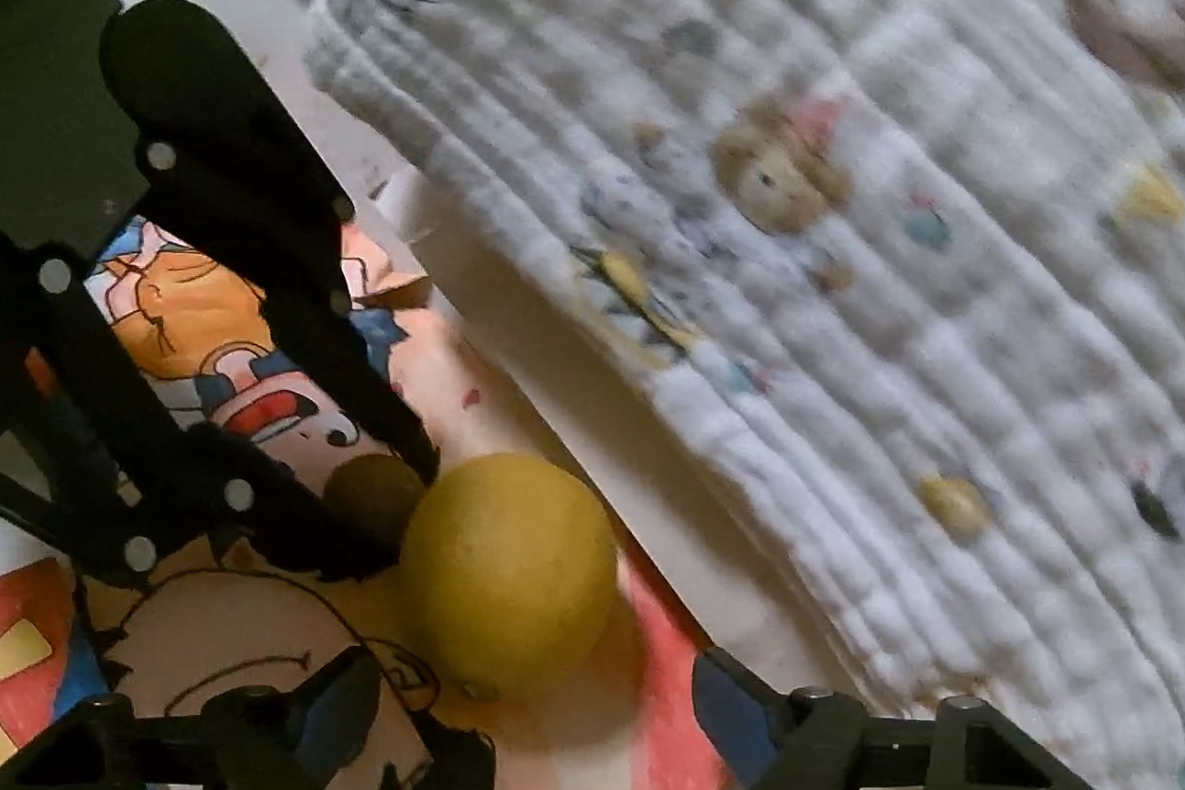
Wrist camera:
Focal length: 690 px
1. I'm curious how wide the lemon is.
About 0.053m.
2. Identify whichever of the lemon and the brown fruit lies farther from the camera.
That would be the brown fruit.
